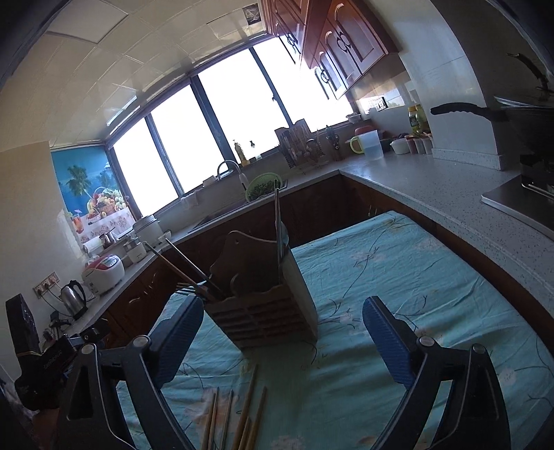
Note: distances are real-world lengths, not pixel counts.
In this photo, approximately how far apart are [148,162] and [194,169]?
0.590 m

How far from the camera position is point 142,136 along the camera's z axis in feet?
5.980

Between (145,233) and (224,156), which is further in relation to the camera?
(224,156)

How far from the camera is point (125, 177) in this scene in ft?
6.439

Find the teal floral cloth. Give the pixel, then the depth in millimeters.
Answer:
(398, 277), 308 millimeters

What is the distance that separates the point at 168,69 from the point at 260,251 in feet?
7.114

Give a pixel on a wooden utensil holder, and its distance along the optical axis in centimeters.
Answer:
(267, 312), 26.6 centimeters

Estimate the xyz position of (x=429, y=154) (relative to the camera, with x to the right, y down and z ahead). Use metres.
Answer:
(0.618, -0.342, 0.683)

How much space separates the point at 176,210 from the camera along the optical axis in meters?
1.946

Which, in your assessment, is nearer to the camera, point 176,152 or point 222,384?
point 222,384

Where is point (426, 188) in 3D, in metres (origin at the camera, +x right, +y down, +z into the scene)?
(0.358, -0.119, 0.429)

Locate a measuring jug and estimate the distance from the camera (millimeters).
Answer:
[371, 144], 963 millimeters

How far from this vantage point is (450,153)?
50.9cm

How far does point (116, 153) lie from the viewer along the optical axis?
1.835 meters

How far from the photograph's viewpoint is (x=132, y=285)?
1.036 metres

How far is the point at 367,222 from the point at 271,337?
0.382m

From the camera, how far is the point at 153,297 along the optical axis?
118.1 cm

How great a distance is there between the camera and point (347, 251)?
1.488ft

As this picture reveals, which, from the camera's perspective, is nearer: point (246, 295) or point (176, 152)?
point (246, 295)

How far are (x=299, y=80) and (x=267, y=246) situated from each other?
2.277m
